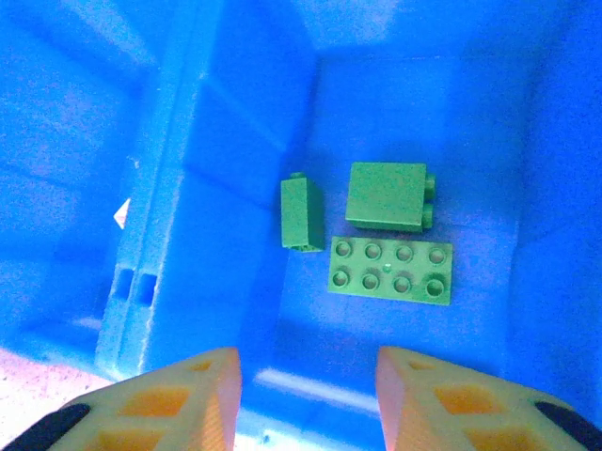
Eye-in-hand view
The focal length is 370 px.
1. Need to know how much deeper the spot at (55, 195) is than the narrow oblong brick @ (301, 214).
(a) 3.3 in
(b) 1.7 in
b
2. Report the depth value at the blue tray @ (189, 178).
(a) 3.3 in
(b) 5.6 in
b
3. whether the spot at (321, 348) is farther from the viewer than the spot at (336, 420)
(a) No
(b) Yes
b
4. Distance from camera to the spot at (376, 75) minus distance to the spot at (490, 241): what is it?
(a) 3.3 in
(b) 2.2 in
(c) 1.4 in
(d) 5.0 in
c
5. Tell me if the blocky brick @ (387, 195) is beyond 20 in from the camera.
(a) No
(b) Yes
a
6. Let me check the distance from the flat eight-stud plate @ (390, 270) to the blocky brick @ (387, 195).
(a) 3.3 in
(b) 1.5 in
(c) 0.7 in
b
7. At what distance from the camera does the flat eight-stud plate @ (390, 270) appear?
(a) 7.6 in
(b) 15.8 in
a
